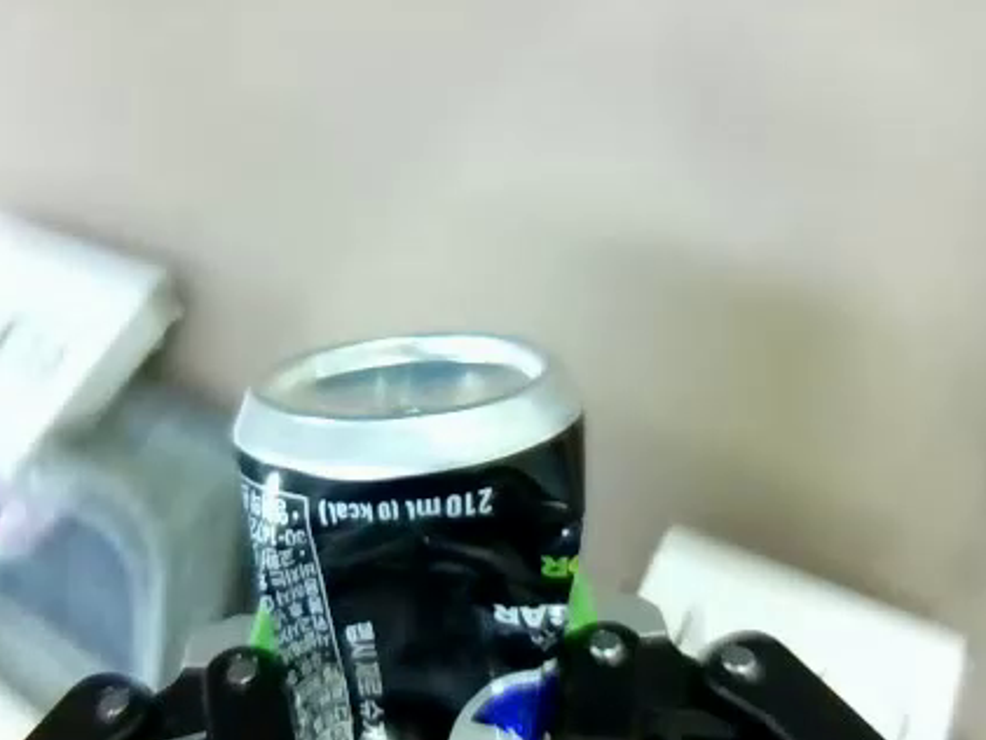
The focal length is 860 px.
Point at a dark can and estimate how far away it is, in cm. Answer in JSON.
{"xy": [408, 464], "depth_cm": 10.6}
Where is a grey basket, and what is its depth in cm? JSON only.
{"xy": [139, 560], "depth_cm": 29.9}
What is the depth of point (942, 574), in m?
0.279
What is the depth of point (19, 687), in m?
0.459
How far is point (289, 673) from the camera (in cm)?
11.3
